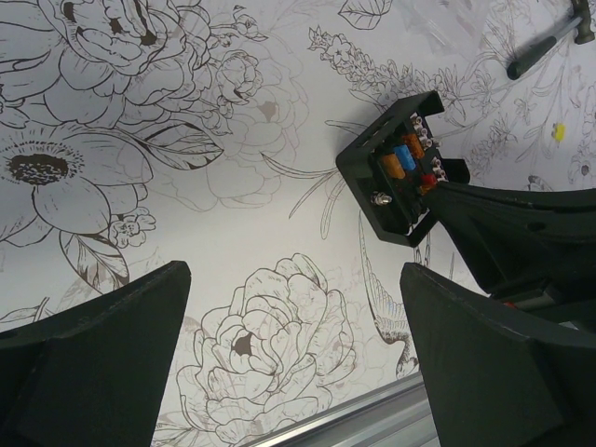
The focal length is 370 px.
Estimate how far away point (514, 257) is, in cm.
22.9
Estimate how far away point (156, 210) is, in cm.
20.3
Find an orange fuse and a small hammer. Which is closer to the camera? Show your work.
Orange fuse: pixel (389, 160), depth ~ 25.1 cm
Small hammer: pixel (580, 20), depth ~ 41.9 cm
Depths: 25.1 < 41.9
Closer: orange fuse
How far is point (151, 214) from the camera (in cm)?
20.2
